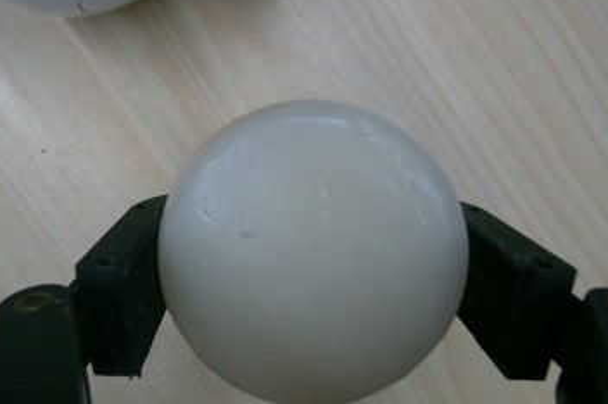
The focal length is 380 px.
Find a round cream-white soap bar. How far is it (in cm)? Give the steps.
Location: (313, 251)
Endpoints: (159, 252), (467, 252)
Span in pixels = 467 − 159 = 308 px
True span ≈ 6.3 cm
Depth = focal length × true span / span in pixels = 380 × 6.3 / 308 = 7.8 cm
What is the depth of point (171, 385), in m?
0.160
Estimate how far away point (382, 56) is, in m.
0.163
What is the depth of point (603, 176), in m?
0.175
